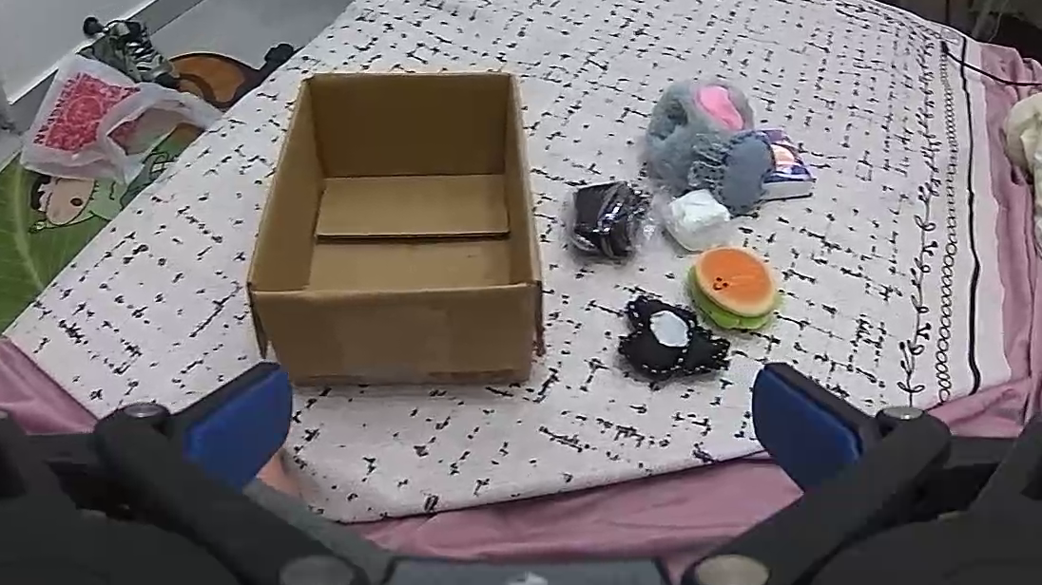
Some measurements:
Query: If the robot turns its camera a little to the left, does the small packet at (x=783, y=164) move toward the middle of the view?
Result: No
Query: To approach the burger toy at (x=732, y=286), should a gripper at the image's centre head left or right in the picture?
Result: Right
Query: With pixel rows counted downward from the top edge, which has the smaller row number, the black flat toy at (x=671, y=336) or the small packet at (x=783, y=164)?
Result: The small packet
